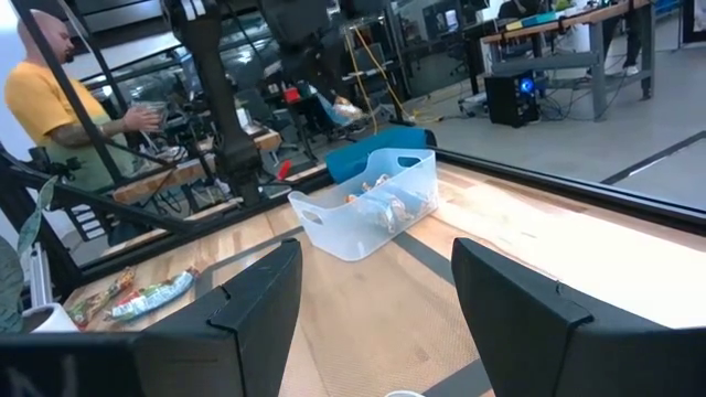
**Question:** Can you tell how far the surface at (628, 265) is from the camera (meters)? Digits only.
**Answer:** 0.317

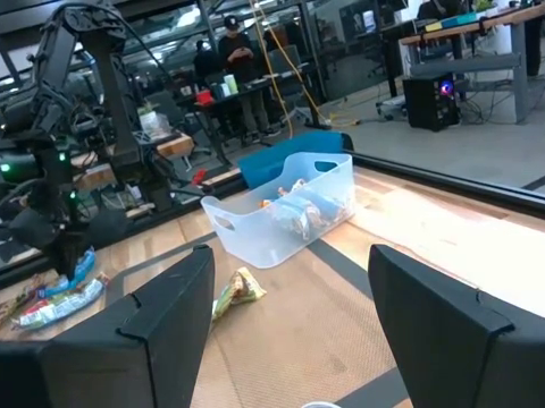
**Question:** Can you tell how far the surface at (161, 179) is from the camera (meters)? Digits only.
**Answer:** 0.723

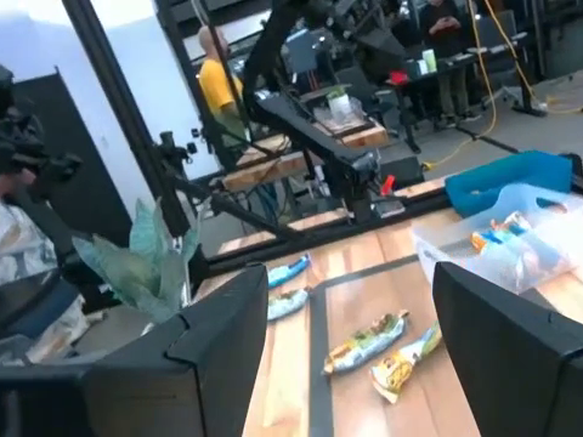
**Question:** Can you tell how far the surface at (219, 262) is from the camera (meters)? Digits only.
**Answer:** 0.886

